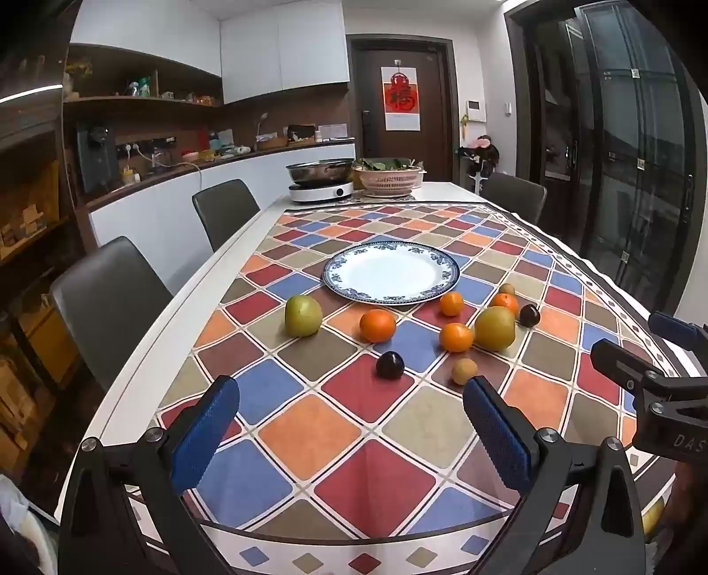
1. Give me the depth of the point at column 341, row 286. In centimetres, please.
roughly 39.4 centimetres
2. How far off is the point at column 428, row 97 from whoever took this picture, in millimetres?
roughly 1944 millimetres
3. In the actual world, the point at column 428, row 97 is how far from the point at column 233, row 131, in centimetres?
roughly 180.1 centimetres
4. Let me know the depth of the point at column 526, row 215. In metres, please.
roughly 0.735 metres
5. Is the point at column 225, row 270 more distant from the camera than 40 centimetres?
yes
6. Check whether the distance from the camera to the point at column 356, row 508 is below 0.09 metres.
no
